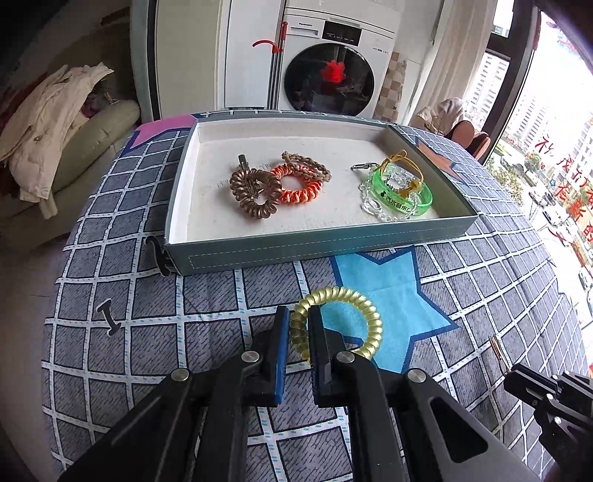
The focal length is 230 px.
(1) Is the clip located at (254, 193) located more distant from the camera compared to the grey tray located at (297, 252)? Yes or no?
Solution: yes
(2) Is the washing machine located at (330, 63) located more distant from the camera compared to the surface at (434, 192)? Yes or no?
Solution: yes
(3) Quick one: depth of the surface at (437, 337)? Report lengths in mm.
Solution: 144 mm
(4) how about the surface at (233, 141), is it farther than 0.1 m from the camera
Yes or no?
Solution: yes
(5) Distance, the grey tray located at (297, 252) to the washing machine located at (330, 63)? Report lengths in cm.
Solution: 121.7 cm
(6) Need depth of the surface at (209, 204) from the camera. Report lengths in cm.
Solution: 19.1 cm
